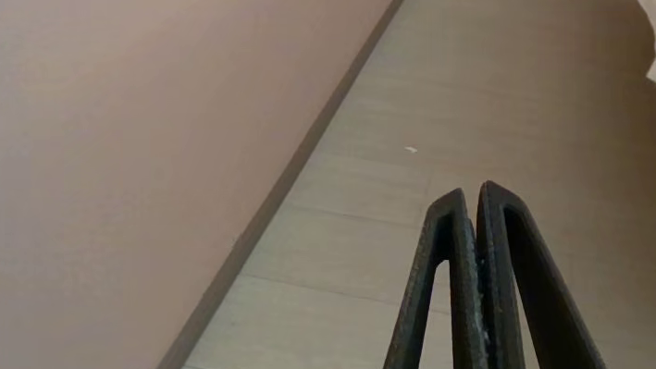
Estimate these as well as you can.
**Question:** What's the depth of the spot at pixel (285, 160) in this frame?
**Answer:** 124.0 cm from the camera.

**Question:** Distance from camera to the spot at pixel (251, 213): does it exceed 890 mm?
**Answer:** yes

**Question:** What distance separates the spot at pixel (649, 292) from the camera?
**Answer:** Looks like 99.9 cm.

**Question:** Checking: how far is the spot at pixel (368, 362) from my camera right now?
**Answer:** Approximately 91.0 cm.

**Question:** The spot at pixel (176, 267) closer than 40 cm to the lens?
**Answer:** no

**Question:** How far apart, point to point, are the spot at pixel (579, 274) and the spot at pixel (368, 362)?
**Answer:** Best guess: 42.7 cm.

